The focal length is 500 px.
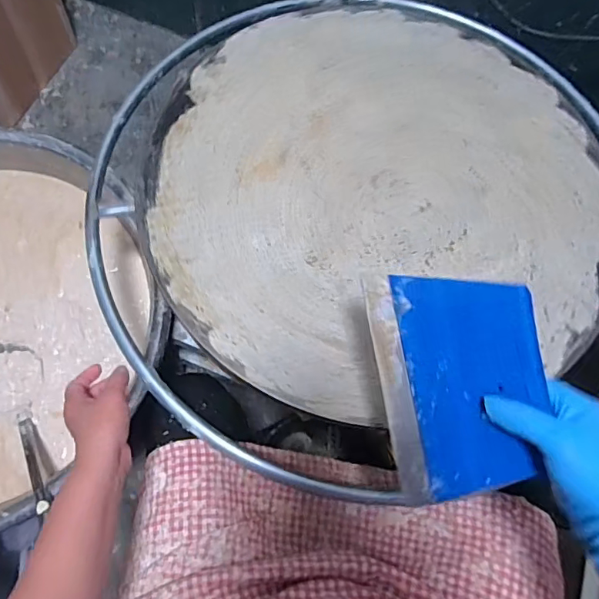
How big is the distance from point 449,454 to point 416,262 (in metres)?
0.234

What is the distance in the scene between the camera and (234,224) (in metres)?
0.574

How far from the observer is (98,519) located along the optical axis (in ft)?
1.362

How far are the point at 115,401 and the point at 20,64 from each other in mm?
1053

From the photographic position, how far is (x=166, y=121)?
614mm

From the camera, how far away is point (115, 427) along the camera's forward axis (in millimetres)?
456

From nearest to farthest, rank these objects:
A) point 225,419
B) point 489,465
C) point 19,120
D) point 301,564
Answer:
point 489,465, point 301,564, point 225,419, point 19,120

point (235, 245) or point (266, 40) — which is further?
point (266, 40)

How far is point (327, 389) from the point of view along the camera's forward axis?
52.5 cm

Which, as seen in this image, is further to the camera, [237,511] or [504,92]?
[504,92]

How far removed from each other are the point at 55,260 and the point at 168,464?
396mm

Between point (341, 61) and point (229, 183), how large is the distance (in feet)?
0.811

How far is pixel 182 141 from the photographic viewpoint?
0.605m

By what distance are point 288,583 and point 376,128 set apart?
0.533 m

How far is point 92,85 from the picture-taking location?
126.4 centimetres

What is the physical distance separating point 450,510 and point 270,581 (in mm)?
228

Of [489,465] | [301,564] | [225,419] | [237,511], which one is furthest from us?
[225,419]

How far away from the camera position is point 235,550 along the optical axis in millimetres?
536

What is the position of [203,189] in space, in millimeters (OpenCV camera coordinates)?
(-117, -133, 586)

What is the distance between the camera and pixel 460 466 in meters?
0.424

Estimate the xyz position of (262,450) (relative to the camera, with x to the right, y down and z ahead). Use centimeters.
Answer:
(-4.7, 18.2, 61.6)

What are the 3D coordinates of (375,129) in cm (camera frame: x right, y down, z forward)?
(9.5, -22.0, 64.7)

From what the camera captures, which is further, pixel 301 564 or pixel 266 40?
pixel 266 40
